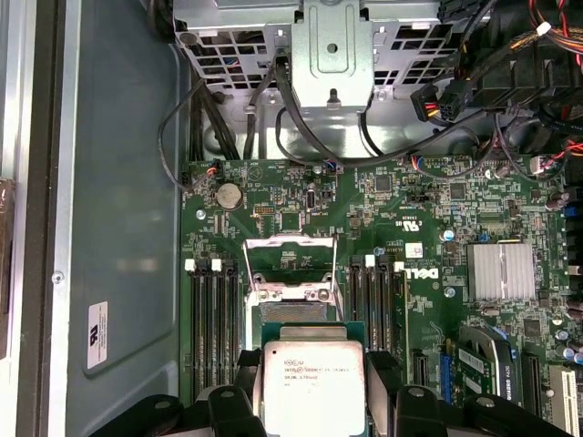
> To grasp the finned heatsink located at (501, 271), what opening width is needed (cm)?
I'd say 4.6 centimetres.
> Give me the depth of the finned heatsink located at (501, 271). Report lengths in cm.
Roughly 26.7 centimetres from the viewpoint.
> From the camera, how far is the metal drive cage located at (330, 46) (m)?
It's 0.214 metres away.
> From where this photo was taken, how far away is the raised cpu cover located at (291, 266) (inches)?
The camera is 11.2 inches from the raised cpu cover located at (291, 266).
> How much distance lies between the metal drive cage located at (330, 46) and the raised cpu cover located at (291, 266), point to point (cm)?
About 15.8 centimetres.
